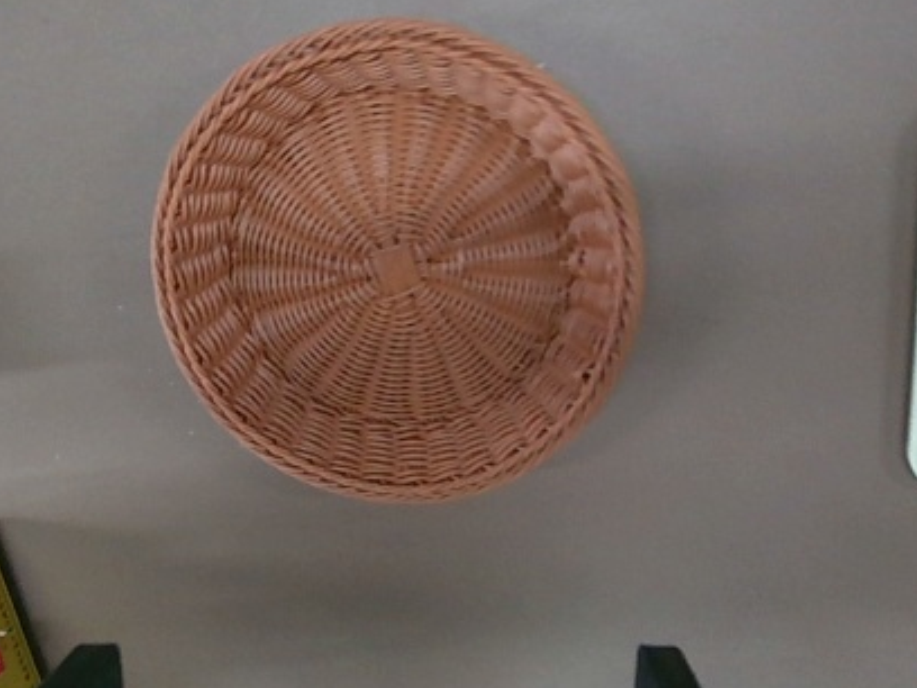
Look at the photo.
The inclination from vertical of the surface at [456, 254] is 86°.
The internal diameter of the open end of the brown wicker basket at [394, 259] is 274 millimeters.
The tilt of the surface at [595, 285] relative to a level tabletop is 57°.
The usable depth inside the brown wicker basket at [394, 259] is 47 millimeters.
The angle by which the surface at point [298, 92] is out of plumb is 27°.
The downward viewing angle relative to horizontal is 72°.
